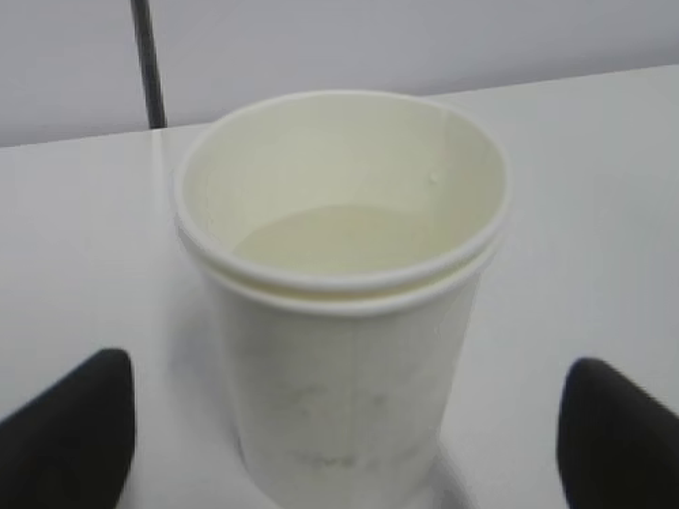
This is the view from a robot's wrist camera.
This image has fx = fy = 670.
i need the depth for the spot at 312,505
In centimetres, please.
16.6cm
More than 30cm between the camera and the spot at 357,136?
no
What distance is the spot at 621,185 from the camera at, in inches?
11.7in
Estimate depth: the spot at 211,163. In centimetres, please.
14.9cm
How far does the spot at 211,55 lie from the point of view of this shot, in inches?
12.7in
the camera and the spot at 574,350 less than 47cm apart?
yes
